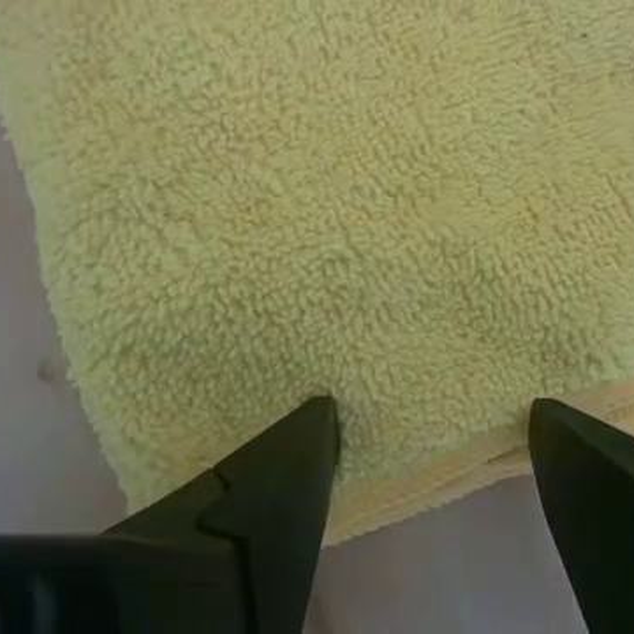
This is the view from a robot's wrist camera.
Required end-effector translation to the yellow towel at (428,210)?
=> Left 1 mm, up 37 mm and forward 16 mm.
